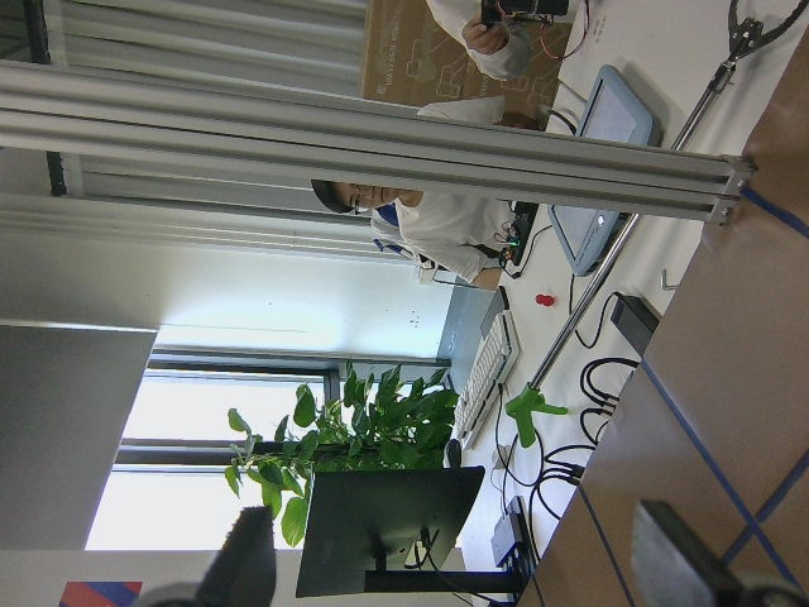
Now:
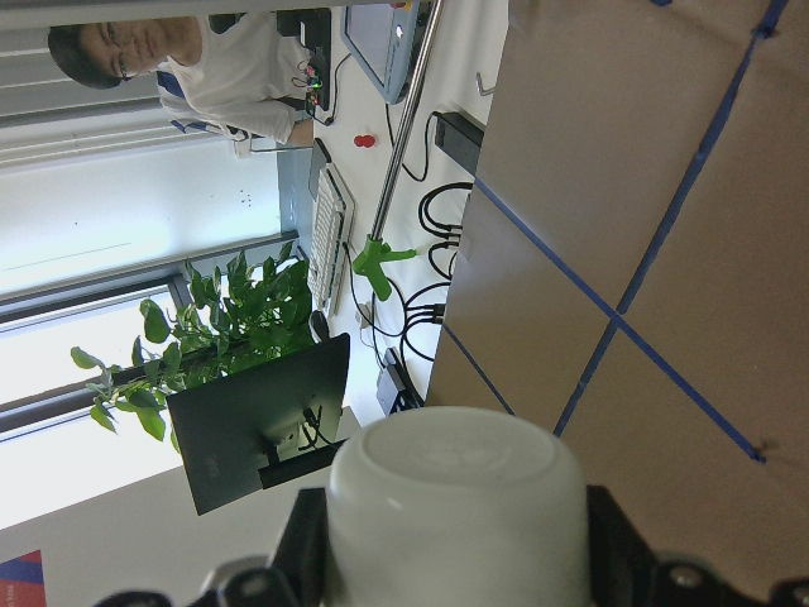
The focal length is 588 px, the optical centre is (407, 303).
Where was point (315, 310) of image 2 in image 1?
[453, 438]
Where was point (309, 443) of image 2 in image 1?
[416, 563]
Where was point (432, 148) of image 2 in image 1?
[607, 322]
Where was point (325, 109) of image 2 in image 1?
[516, 264]
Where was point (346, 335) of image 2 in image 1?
[482, 468]
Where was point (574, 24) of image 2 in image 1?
[759, 255]
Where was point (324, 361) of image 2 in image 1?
[454, 485]
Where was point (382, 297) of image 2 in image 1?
[524, 444]
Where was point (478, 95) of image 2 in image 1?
[660, 288]
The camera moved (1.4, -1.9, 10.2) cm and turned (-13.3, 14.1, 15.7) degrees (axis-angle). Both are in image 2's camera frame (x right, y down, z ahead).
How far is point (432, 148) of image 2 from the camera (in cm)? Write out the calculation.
Same point in image 1: (607, 322)
Lens distortion: small
With the camera's turn undone = (607, 322) rotated by (13.3, -14.1, -15.7) degrees = (439, 153)
Disparity in x = 439 - 432 = 7 px, too small to triangulate
Depth: about 87.0 cm
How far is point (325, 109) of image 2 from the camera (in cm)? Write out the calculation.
Same point in image 1: (516, 264)
Lens distortion: small
With the camera's turn undone = (516, 264) rotated by (13.3, -14.1, -15.7) degrees = (338, 115)
Disparity in x = 338 - 325 = 13 px
Pixels from centre = 338 - 407 = -69 px
Depth = (focal length * move right - pixels from centre * move ahead) / disparity = (588 * 1.4 - (-69) * 10.2) / 13 = (823.2 - (-703.8)) / 13 = 1527 / 13 = 117.5 cm
